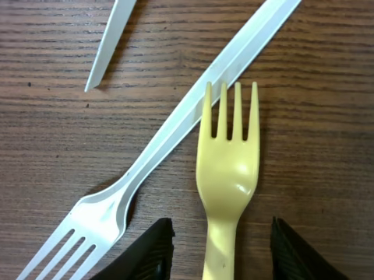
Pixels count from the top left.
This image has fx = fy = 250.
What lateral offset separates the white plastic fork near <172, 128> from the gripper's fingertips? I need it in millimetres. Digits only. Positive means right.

-20

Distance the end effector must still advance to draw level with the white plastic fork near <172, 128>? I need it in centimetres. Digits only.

2.7

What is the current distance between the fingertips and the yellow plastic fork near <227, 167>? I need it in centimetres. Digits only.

2.4

